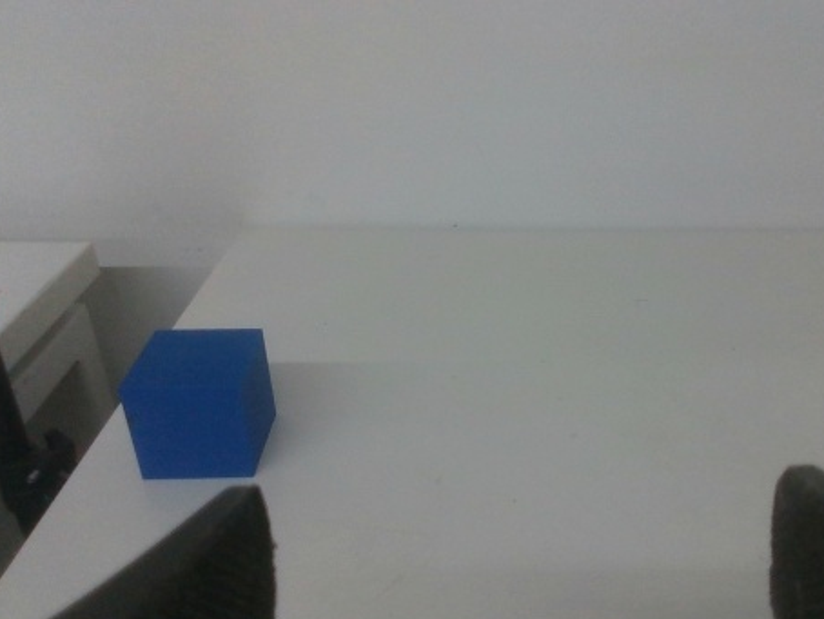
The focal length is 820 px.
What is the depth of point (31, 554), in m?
0.34
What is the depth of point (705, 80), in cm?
58.1
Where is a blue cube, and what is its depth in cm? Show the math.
Position in the image: (198, 383)
Edge pixels: (196, 332), (199, 477)
Apparent span = √((199 − 196)² + (477 − 332)²) = 145 px
Physical span ≈ 6.9 cm
Distance from the camera = focal length × physical span ÷ apparent span = 820 × 6.9 ÷ 145 = 39.0 cm
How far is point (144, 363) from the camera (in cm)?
37.5
